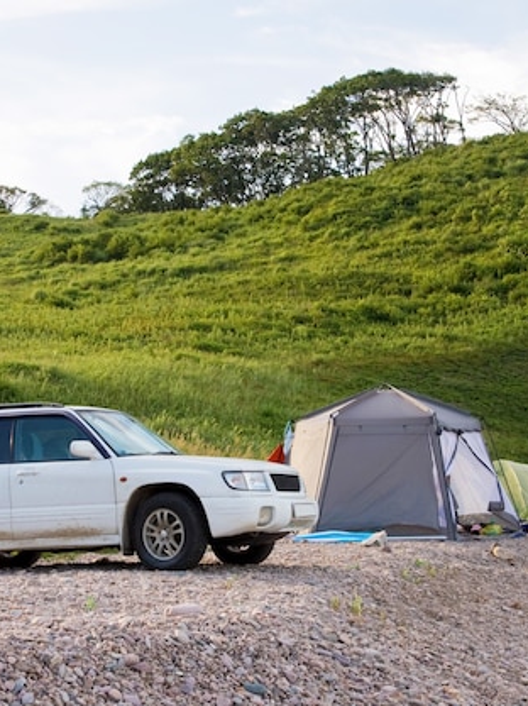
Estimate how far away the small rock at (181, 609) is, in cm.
857.8
